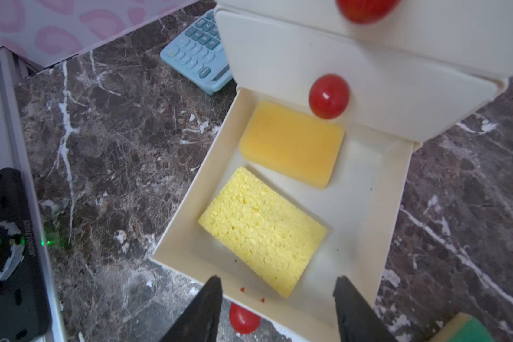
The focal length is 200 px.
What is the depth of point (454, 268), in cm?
22.2
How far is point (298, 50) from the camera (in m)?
0.138
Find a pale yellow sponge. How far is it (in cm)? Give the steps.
Pixel: (267, 232)
Opposite edges: (217, 195), (307, 264)
Size in pixels = sqrt((307 - 217)^2 + (264 - 195)^2) = 113 px
Real size ≈ 12.0 cm
Depth = focal length * real size / size in pixels = 200 * 12.0 / 113 = 21.2 cm
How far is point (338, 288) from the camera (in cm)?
8.9
